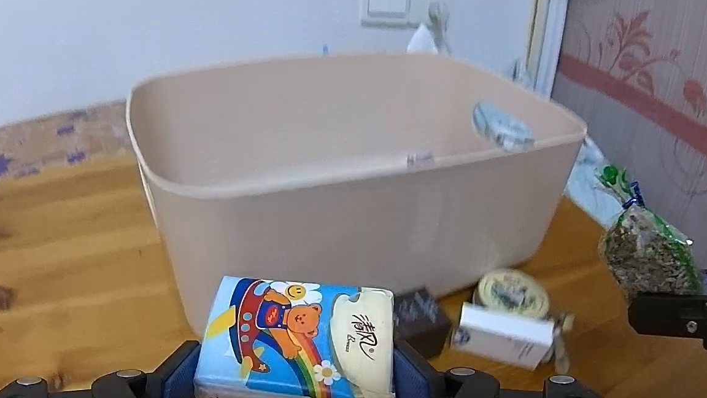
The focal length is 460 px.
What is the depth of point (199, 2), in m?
0.59
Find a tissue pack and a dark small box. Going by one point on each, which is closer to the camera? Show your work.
Tissue pack: pixel (285, 349), depth ≈ 13.9 cm
Dark small box: pixel (421, 322), depth ≈ 25.0 cm
Depths: 13.9 < 25.0
Answer: tissue pack
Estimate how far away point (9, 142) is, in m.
0.53
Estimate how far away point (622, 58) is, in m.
0.62
